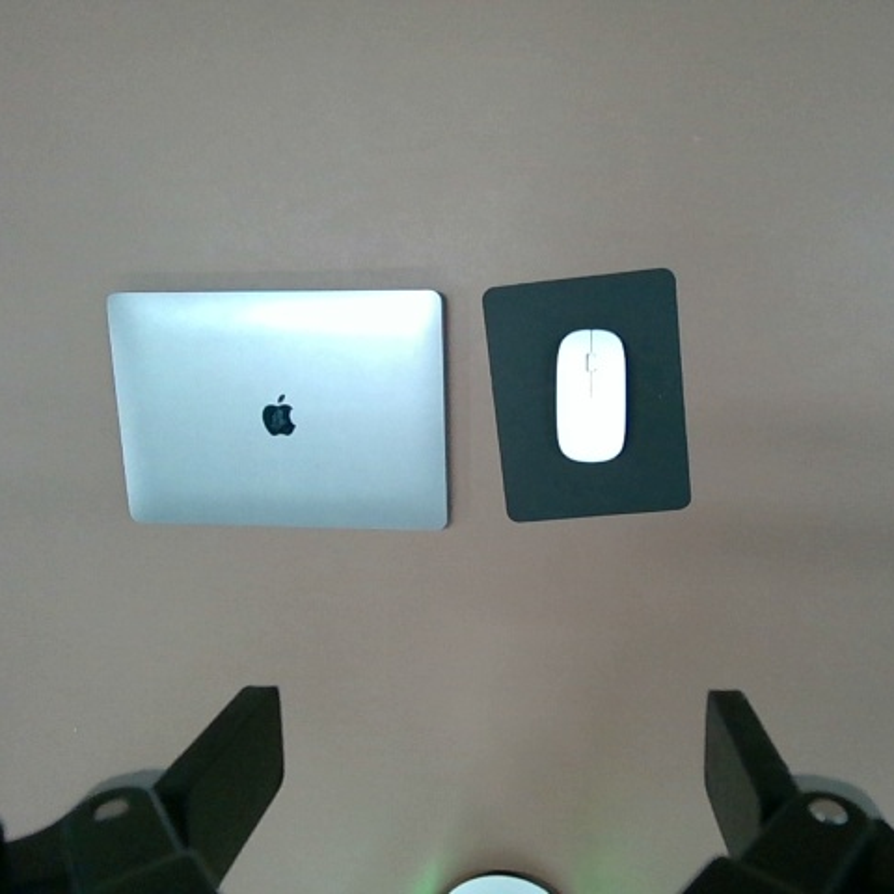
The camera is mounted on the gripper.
1. Ignore everything else; how wide is the white mouse at <593, 367>, in inches? Answer in JSON.
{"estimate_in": 2.2}
2. Tell me the distance from the camera to the white mouse at <593, 367>. In inches, please. Answer in JSON.
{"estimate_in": 23.9}
3. Give me the longest visible dimension of the white mouse at <593, 367>. In inches, please. Answer in JSON.
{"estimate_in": 4.4}
4. What is the Euclidean distance between the apple logo at <278, 423> and the white mouse at <593, 367>, in inches? Answer in JSON.
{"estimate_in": 11.2}
